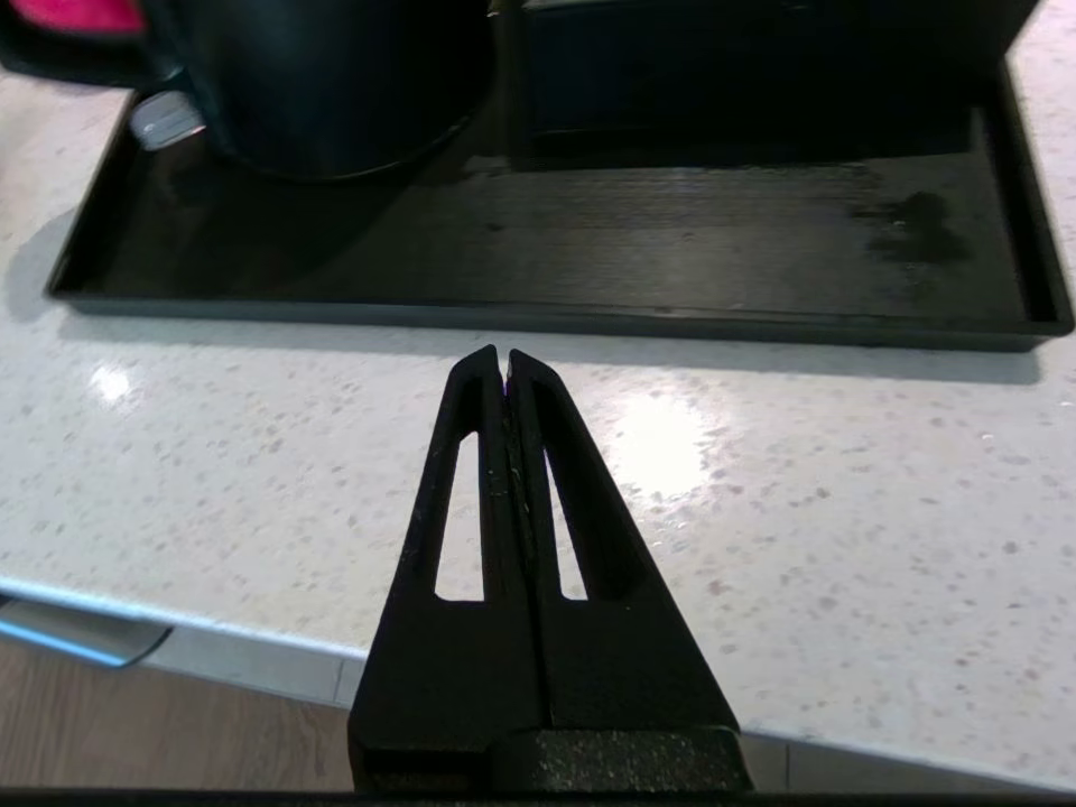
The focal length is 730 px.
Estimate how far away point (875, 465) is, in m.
0.227
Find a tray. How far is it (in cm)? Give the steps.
Location: (860, 239)
Opposite edges: (81, 211), (1044, 211)
Span in the image = 1044 − 81 = 963 px
Physical span ≈ 35.8 cm
Distance = focal length × physical span ÷ span in the image = 730 × 35.8 ÷ 963 = 27.1 cm
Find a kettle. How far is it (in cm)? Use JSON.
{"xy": [332, 85], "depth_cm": 26.3}
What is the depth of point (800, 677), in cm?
20.6
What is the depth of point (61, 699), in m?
1.159
